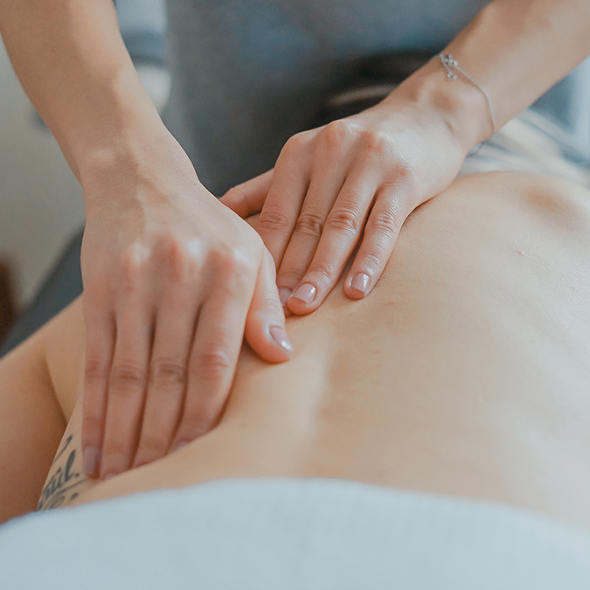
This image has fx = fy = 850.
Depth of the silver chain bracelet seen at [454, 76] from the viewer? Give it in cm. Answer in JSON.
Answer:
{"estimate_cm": 48.3}
